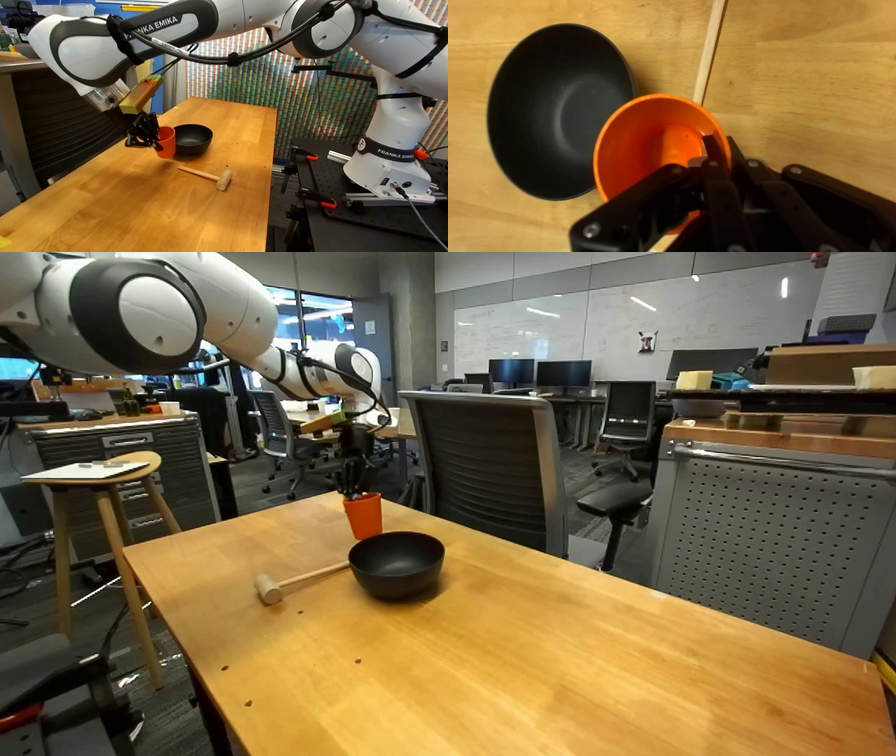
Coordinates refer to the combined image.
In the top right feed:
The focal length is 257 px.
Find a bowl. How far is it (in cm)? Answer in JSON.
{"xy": [535, 105], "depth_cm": 30.2}
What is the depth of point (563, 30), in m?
0.26
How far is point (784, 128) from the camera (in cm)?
24.8
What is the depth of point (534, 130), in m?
0.30
